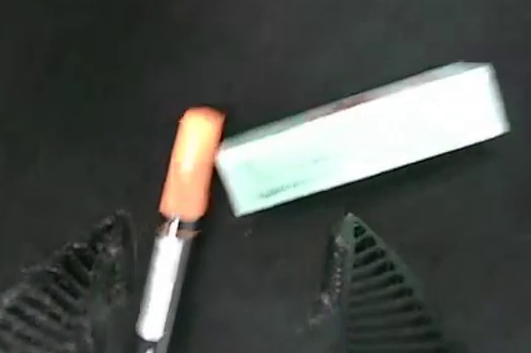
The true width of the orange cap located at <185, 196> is 1.0 centimeters.
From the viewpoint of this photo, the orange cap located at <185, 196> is 13.7 centimeters away.
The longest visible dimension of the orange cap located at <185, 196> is 2.7 centimeters.
